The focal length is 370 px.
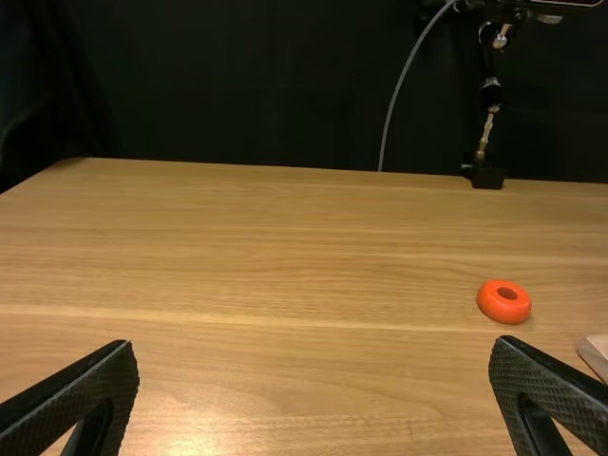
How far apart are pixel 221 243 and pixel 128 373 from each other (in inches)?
13.19

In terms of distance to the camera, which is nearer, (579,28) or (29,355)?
(29,355)

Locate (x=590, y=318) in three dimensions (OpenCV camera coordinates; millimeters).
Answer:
(253, 83, 329)

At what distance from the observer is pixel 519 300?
1.040 ft

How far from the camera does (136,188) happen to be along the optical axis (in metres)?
0.520

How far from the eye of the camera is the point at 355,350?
28.6 cm

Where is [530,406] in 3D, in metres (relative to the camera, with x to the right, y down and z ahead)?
(0.041, 0.033, 0.067)

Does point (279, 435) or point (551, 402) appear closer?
point (551, 402)

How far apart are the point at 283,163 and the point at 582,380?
681 millimetres

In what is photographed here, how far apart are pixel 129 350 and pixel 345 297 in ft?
0.897

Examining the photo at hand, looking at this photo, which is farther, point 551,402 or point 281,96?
point 281,96

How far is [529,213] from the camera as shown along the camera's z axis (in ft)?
1.664

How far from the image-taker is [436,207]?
0.509 m

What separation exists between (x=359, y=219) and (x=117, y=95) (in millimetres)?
504

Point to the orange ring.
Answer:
[505,301]

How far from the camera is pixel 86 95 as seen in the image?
2.153 feet

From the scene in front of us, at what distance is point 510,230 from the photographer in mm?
464

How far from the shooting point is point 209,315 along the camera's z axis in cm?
31.1
